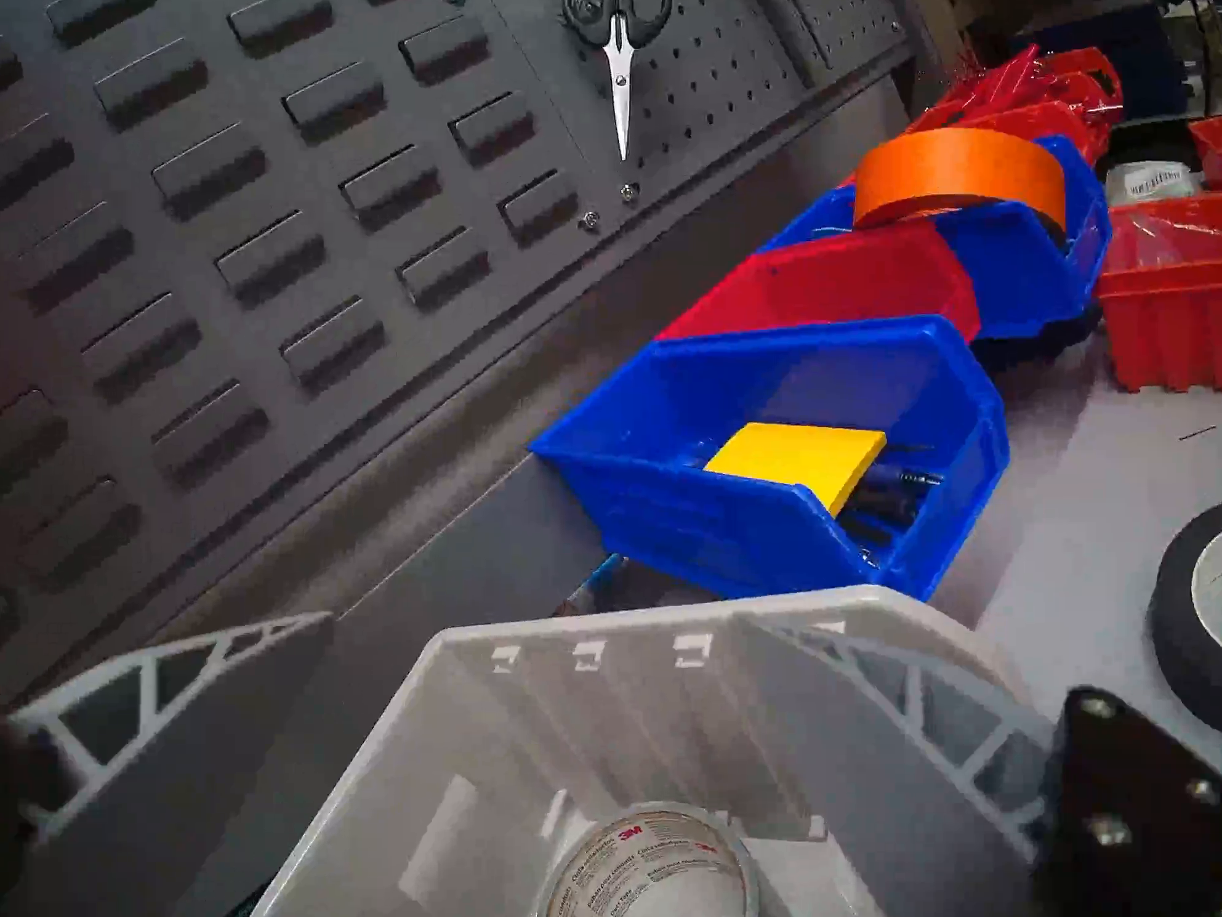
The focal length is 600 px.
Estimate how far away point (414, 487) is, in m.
0.332
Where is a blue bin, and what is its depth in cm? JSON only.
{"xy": [659, 413], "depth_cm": 35.7}
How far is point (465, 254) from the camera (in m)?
0.321
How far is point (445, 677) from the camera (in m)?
0.270
